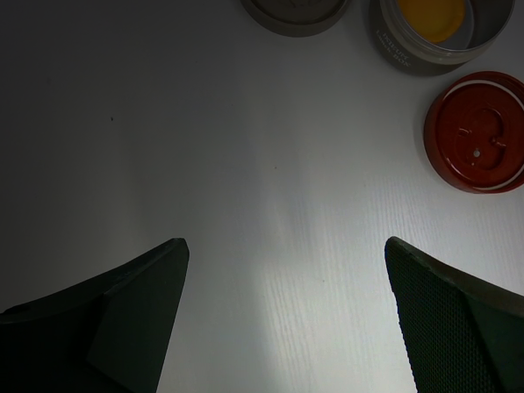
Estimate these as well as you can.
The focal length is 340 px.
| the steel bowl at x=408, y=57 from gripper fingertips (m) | 0.247 |
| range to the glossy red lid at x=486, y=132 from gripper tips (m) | 0.285 |
